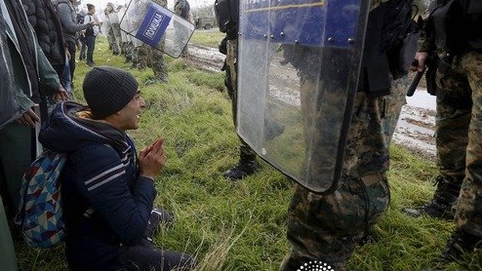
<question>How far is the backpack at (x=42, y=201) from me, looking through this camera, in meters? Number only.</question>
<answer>1.80</answer>
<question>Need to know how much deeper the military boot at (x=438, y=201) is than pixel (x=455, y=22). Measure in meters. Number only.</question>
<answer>0.51</answer>
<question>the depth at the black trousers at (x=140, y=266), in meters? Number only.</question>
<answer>1.94</answer>
